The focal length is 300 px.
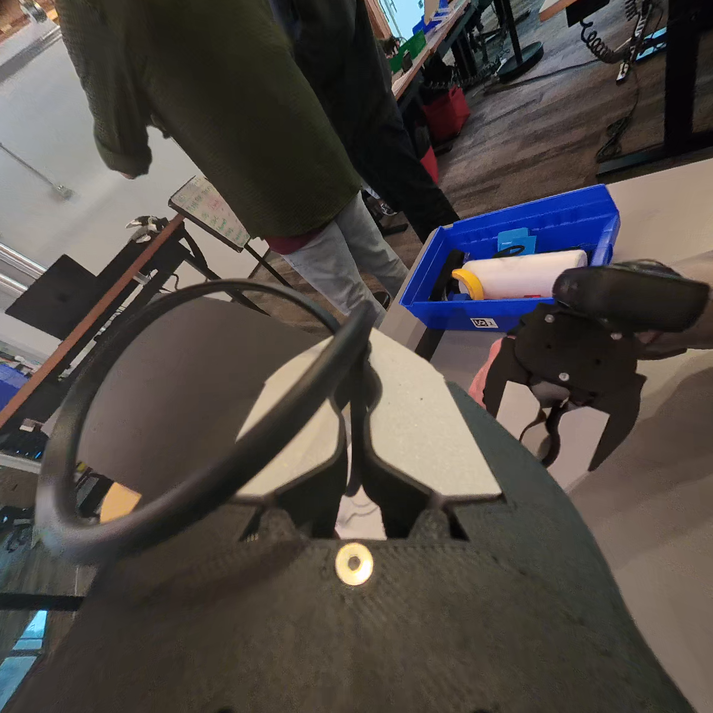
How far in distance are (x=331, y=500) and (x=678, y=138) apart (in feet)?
6.75

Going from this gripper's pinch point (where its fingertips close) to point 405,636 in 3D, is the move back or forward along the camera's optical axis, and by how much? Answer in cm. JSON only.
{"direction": "back", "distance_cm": 10.1}

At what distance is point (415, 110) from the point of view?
8.855ft

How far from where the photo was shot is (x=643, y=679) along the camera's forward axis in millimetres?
41

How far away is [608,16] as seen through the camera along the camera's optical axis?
7.654 feet

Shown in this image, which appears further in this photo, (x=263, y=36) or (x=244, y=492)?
(x=263, y=36)

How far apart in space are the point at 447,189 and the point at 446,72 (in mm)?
1424

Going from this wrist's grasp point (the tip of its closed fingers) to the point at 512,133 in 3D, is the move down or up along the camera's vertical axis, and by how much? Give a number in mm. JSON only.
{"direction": "up", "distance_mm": 1678}

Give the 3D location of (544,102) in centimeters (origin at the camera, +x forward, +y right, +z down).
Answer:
(223.7, 140.4, -189.8)

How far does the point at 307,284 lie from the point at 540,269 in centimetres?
288.0

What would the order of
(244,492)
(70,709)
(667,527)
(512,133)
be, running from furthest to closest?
(512,133), (667,527), (244,492), (70,709)

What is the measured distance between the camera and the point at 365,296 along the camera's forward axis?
3.775 feet

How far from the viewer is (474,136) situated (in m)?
2.65

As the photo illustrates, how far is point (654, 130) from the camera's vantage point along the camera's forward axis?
58.17 inches

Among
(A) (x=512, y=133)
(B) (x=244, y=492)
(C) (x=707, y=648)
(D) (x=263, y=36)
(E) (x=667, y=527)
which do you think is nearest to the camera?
(B) (x=244, y=492)

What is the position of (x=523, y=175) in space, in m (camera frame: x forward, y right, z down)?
(1.910, 1.066, -1.154)

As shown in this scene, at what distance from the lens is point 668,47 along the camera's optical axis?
1103 millimetres

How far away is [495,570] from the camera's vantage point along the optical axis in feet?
0.16

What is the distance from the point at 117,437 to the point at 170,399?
3.16 inches

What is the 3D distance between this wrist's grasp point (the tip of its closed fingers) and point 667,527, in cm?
38.3

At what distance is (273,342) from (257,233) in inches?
24.53

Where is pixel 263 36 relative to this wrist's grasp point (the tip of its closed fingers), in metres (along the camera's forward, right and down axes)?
(0.569, -0.221, -0.750)

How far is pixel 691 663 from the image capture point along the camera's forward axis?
0.25 m

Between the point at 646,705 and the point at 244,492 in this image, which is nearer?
the point at 646,705

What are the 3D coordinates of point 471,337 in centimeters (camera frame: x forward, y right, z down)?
(56.2, 21.7, -3.6)

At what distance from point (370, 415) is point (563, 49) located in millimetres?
3949

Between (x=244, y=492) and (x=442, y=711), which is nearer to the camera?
(x=442, y=711)
